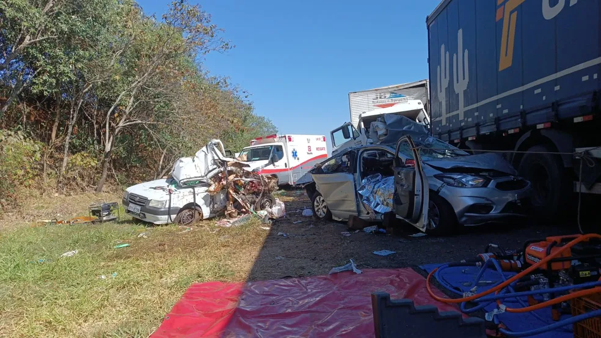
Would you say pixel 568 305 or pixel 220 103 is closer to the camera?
pixel 568 305

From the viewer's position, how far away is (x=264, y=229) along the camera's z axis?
25.6ft

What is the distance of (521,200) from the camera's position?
5.64 m

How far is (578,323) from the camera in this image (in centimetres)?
245

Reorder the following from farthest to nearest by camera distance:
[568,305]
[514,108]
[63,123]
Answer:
[63,123] > [514,108] > [568,305]

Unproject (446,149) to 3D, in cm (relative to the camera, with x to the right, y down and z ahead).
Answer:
(259, -35, 668)

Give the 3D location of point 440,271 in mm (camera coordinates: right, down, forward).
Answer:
(1571, 1150, 4215)

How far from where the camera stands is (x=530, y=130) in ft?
19.9

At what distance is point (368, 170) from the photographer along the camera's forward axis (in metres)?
7.30

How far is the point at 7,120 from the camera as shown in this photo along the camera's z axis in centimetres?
1296

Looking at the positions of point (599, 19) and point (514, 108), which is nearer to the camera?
point (599, 19)

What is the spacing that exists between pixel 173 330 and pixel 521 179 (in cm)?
527

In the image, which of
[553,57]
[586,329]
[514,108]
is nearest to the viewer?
[586,329]

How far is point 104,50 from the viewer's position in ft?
40.9

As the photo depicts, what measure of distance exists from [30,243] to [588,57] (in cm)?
913

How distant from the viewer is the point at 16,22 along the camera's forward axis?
10.4 m

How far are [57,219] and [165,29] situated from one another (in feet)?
24.7

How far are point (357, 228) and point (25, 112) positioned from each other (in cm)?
1275

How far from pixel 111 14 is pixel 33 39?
237 cm

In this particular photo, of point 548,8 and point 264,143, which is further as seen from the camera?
point 264,143

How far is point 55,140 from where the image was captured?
14000 millimetres

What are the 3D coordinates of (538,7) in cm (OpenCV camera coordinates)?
(350, -237, 554)

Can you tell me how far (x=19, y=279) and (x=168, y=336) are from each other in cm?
286
